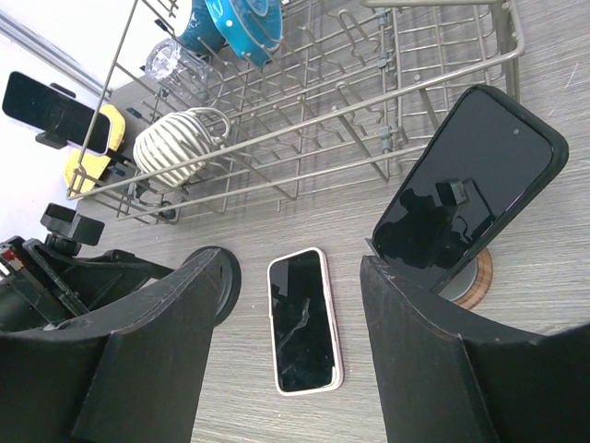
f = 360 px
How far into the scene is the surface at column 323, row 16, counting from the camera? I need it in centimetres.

Close to 55.4 cm.

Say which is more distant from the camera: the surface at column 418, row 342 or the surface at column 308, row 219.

The surface at column 308, row 219 is the farther one.

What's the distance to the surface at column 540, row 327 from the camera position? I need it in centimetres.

Maybe 29.0 cm.

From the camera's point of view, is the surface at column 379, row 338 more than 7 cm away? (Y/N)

Y

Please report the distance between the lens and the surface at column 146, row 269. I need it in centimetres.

The depth is 38.0 cm.

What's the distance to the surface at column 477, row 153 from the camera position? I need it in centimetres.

22.2 cm, roughly.

